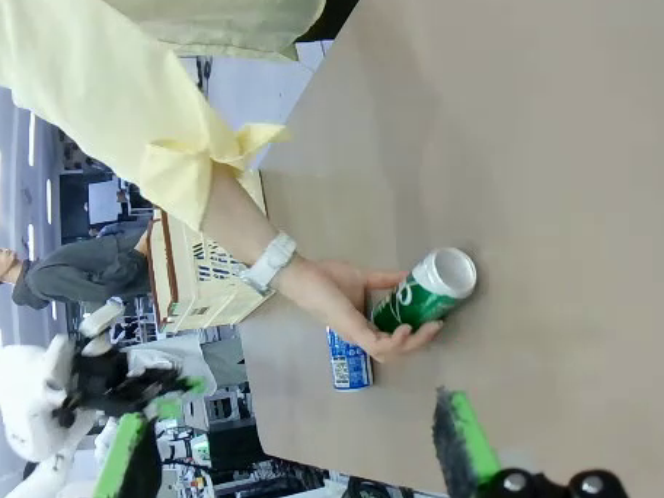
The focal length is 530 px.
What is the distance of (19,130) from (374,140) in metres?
5.25

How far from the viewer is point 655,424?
30.1 cm

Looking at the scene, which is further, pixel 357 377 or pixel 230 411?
pixel 230 411

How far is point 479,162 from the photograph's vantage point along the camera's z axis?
46.1 centimetres

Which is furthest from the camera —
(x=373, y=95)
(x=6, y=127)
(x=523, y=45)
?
(x=6, y=127)

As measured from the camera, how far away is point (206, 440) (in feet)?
9.37

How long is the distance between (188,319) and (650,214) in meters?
0.97

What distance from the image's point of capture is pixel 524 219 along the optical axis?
41.5 cm

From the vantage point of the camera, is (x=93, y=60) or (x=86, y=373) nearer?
(x=93, y=60)

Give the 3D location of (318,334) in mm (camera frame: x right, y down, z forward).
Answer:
(-22, 136, 833)

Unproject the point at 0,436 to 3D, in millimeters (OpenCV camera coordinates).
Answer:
(-2924, 1645, 3782)

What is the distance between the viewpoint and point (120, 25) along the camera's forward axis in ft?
1.44

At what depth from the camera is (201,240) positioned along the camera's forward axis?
0.94 m

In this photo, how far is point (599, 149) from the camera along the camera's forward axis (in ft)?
1.11

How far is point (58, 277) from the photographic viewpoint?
1.91m

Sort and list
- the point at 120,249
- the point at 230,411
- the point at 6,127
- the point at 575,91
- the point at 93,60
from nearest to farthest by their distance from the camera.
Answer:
the point at 575,91
the point at 93,60
the point at 120,249
the point at 230,411
the point at 6,127

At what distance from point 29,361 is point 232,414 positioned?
2.88 metres

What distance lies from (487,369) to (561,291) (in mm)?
122

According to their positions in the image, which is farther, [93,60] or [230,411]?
[230,411]

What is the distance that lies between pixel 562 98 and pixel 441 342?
0.28 meters

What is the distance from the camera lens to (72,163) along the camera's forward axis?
4.73 meters

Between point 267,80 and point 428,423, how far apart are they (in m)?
2.67

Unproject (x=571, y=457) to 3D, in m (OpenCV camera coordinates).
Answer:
(0.197, 0.167, 0.372)
